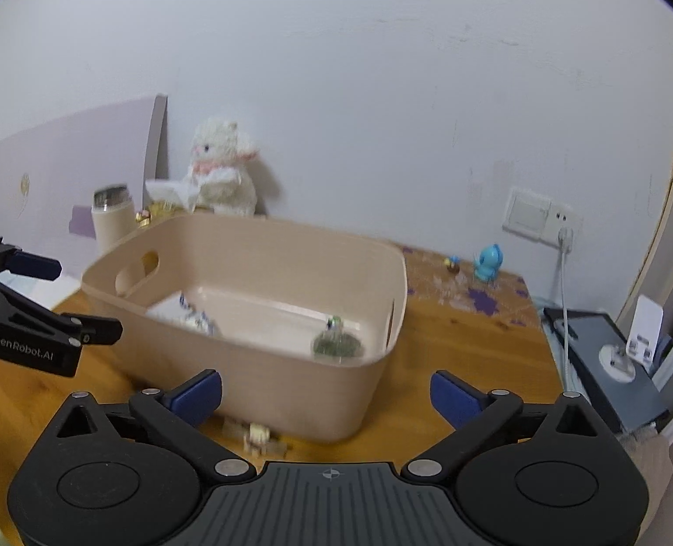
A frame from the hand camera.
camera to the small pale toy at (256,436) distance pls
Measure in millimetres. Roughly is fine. Approximately 241 mm.
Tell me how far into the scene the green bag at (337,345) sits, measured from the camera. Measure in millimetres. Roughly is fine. Approximately 342 mm.
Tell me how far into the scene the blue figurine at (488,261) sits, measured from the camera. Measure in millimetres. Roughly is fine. Approximately 555 mm.
